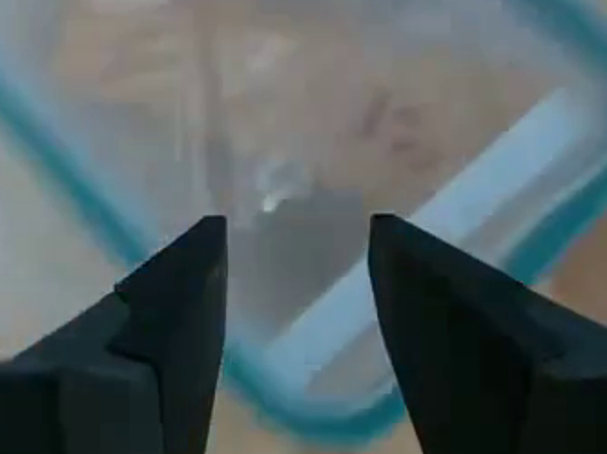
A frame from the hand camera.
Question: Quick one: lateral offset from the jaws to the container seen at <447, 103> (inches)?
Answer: 2.2 in to the right.

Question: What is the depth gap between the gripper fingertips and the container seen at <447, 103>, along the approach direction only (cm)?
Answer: 9.8 cm.

